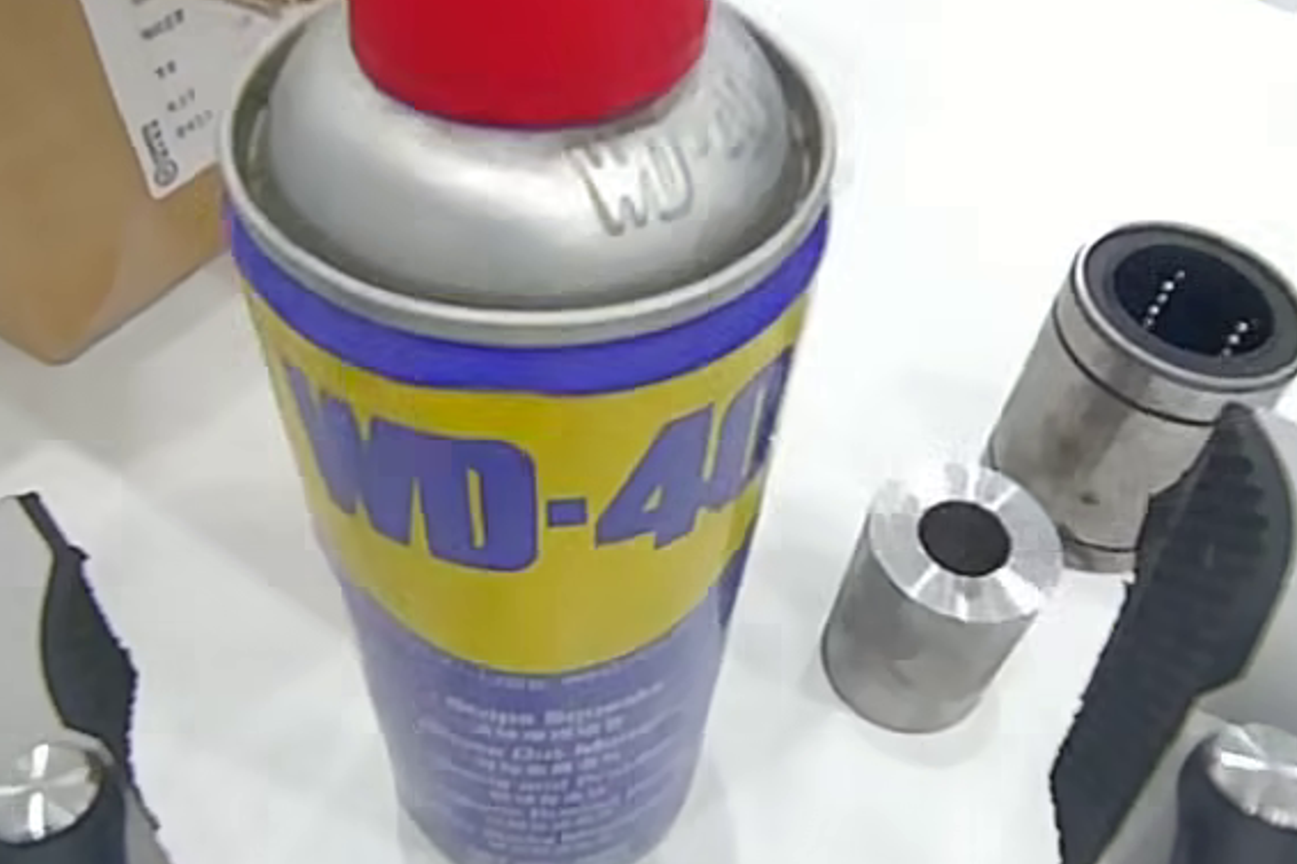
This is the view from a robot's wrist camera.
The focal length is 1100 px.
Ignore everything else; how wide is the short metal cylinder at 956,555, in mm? 36 millimeters
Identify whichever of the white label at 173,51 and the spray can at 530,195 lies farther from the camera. the white label
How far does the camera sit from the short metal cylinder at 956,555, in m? 0.22 meters
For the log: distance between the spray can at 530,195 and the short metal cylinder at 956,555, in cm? 15 centimeters
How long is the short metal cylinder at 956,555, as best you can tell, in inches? 2 inches
